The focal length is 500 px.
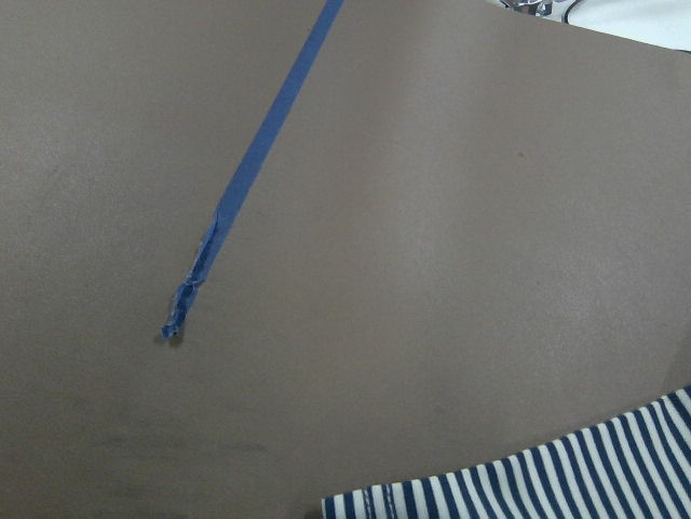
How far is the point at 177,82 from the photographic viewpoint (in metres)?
0.260

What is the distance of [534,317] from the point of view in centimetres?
20.5

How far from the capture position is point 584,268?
0.218 metres

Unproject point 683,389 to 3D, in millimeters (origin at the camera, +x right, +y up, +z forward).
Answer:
(129, -49, 191)

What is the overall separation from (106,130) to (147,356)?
0.119 metres

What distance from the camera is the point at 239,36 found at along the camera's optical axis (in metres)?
0.281

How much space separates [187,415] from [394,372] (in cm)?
7.6

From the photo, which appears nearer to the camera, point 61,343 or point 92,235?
point 61,343

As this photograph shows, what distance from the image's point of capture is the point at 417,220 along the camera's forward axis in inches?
8.87

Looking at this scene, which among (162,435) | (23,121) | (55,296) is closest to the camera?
(162,435)

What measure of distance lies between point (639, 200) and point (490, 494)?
0.517ft

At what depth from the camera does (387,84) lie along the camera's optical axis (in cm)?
26.8

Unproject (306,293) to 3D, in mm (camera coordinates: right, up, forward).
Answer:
(-16, -13, 203)

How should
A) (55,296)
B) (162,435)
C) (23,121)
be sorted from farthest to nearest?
(23,121)
(55,296)
(162,435)

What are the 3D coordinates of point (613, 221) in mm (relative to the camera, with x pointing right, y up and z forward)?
(124, 19, 232)

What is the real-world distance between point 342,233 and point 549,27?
196 millimetres

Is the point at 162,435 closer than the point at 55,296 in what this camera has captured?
Yes

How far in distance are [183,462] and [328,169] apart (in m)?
0.138

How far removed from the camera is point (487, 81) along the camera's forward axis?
27.4 centimetres

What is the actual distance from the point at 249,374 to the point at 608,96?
0.239 meters

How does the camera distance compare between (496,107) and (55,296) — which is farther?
(496,107)

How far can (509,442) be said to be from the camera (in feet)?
0.588

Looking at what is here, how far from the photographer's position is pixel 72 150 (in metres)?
0.233
